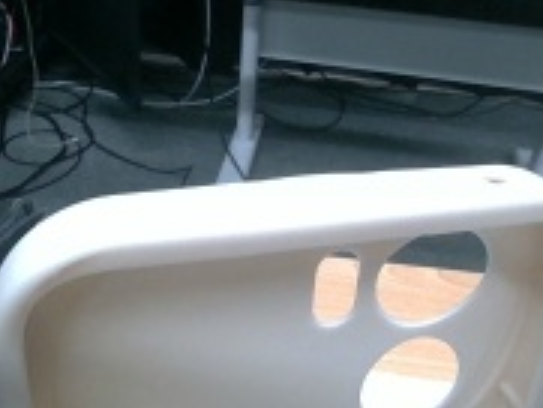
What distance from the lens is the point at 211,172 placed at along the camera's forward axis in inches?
63.56

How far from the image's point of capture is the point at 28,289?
6.9 cm

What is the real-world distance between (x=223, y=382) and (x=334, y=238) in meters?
0.03

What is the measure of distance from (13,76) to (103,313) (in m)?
1.87

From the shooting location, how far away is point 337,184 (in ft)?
0.26

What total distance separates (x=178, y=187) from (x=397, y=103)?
2.601ft

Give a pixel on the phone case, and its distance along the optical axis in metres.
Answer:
(217,397), 0.088 metres

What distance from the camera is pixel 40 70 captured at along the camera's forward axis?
1914 mm

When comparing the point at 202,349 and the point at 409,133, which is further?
the point at 409,133

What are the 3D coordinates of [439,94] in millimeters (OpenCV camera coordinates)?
(525, -343, 2069)

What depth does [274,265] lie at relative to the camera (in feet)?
0.27

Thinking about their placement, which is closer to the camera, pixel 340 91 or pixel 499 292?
pixel 499 292

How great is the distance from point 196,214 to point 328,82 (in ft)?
6.71

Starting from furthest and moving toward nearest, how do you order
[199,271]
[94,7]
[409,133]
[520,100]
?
[520,100] → [409,133] → [94,7] → [199,271]

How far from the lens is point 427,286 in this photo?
1.178ft

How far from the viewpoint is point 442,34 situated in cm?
157.4

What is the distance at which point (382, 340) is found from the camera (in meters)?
0.09

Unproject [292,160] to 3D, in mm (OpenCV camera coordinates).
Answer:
(53, -112, 1703)
